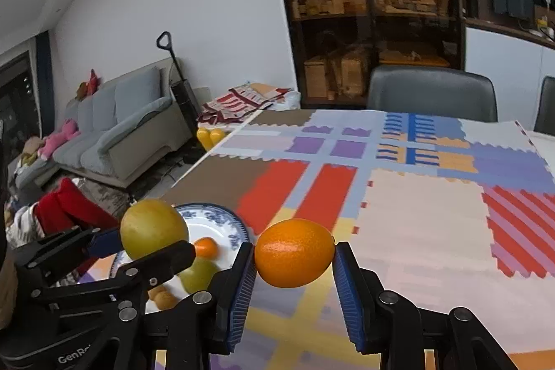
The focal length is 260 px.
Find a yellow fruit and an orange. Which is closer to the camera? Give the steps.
Yellow fruit: at (153, 225), depth ≈ 14.3 cm
Orange: at (294, 251), depth ≈ 10.4 cm
Compare the depths: 10.4 < 14.3
Closer: orange
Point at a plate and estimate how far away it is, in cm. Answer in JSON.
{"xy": [212, 221], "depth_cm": 35.3}
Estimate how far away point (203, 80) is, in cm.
185.1
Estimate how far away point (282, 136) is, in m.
0.559
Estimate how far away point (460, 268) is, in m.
0.236
